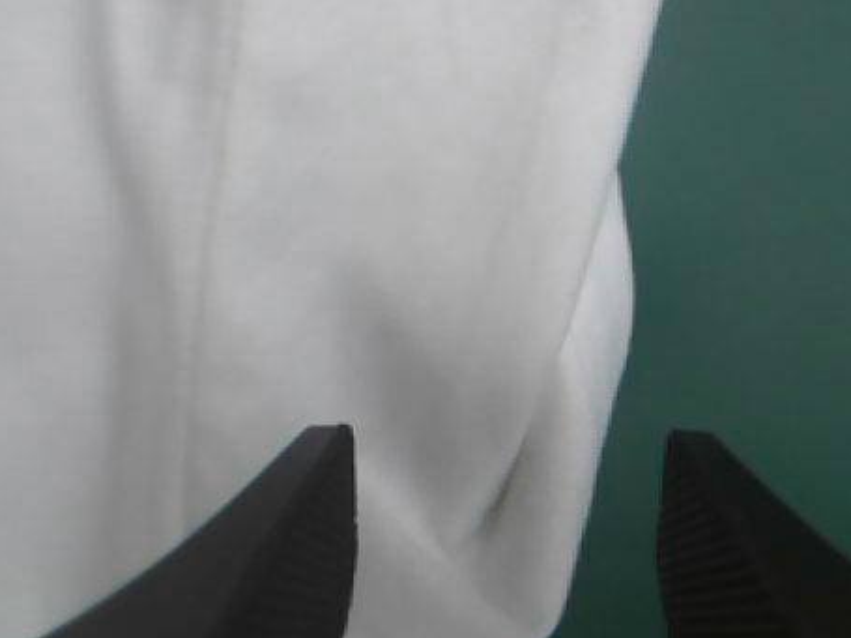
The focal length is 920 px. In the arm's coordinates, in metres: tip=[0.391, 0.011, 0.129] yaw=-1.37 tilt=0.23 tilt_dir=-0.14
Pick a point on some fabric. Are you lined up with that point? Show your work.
Fabric: at (266, 116)
Spot straight below the gripper: (486, 397)
Error right in the picture ~ -0.039 m
Error up in the picture ~ 0.049 m
Picture right, in the arm's axes = (cos(yaw), sin(yaw)) = (cos(-1.37), sin(-1.37)) = (0.199, -0.980)
Picture up, in the arm's axes = (-sin(yaw), cos(yaw)) = (0.980, 0.199)
Move = error right * picture right + error up * picture up = -0.039 * (0.199, -0.980) + 0.049 * (0.980, 0.199) = (0.040, 0.048) m
Target = tip + move = (0.391, 0.011) + (0.040, 0.048) = (0.431, 0.059) m
Distance to move = sqrt(0.040**2 + 0.048**2) = 0.062 m
Lined up (within 0.02 m)? 0.062 >= 0.02, so no
